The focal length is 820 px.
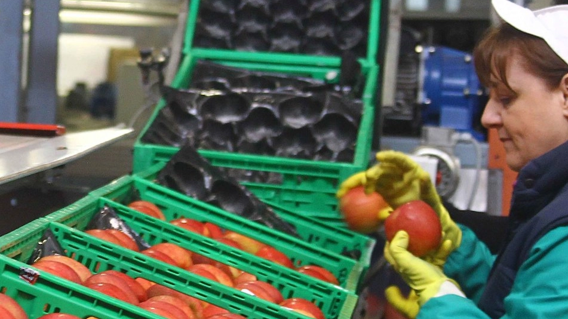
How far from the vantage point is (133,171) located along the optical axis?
3592 mm

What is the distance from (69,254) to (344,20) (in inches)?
123

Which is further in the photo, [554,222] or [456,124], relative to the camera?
[456,124]

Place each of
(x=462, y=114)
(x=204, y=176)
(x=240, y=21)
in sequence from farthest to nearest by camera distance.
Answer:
(x=462, y=114) → (x=240, y=21) → (x=204, y=176)

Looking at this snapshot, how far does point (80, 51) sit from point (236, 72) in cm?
865

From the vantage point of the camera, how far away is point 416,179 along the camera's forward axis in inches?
108

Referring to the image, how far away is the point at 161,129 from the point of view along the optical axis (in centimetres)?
378

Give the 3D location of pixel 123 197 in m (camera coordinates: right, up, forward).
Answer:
(-0.57, -0.13, 2.90)

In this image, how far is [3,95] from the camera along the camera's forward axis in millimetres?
4978

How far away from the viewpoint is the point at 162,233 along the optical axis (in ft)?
8.48

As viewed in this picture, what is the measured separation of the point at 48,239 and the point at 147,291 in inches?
11.5

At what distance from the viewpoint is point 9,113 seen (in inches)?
196

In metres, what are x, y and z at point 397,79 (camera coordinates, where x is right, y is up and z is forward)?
(0.83, 0.58, 6.08)

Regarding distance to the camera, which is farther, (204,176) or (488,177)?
(488,177)

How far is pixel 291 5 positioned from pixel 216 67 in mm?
699

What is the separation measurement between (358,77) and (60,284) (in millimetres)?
2886

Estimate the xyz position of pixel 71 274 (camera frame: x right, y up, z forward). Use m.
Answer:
(-0.51, -0.28, 1.96)

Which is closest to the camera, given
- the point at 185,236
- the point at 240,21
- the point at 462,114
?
the point at 185,236

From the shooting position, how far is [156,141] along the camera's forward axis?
12.1 ft

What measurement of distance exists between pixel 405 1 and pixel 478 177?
5.28 meters

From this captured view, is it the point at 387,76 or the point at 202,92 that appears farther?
the point at 387,76

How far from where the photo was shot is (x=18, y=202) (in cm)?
288

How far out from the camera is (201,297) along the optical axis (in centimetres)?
213
